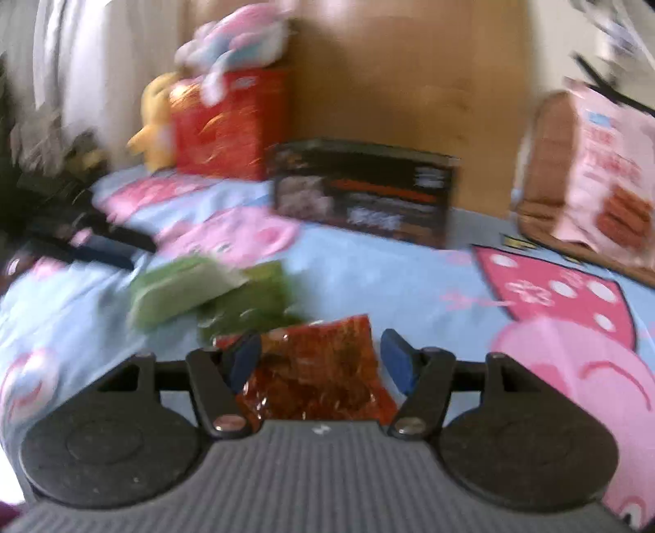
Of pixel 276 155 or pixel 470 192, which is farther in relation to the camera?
pixel 470 192

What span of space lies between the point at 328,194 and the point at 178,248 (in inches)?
6.62

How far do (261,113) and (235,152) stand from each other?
3.10 inches

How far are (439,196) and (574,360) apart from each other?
0.596ft

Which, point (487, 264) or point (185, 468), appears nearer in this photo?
point (185, 468)

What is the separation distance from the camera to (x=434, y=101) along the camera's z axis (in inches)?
15.59

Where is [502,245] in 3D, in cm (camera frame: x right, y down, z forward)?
(21.3, -2.1, 31.3)

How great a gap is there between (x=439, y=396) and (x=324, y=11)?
0.56 metres

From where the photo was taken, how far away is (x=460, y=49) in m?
0.33

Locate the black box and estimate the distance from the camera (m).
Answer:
[364,193], 0.286 m

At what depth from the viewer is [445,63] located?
0.35 m

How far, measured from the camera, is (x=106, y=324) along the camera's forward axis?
195 millimetres

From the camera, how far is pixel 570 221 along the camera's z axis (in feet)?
1.05

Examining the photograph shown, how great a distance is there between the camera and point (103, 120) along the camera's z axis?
22.35 inches

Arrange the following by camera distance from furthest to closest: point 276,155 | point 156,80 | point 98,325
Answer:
1. point 156,80
2. point 276,155
3. point 98,325

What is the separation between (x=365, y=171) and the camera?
27.6cm

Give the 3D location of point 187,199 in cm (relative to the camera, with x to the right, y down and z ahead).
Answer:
(-20.8, -10.1, 43.8)

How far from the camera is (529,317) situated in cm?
19.8
